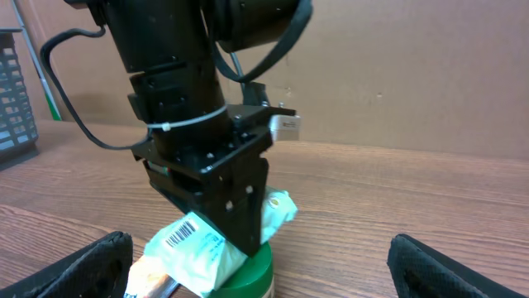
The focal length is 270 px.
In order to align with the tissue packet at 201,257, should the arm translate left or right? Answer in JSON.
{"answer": "left"}
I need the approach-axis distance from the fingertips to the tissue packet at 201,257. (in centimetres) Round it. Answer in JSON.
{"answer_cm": 7}
